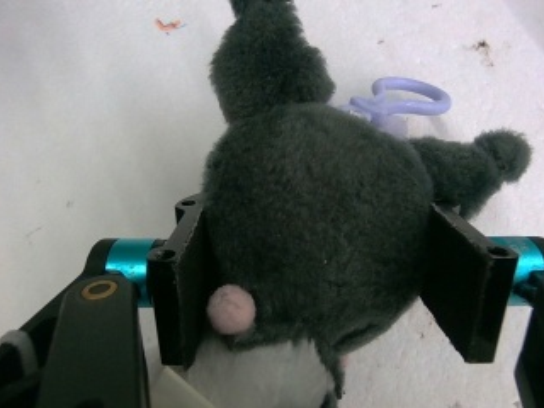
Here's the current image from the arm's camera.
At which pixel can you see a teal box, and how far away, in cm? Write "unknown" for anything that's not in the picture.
unknown
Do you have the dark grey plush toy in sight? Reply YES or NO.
YES
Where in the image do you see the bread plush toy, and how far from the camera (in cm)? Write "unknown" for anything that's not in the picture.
unknown
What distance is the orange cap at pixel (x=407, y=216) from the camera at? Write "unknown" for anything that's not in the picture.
unknown
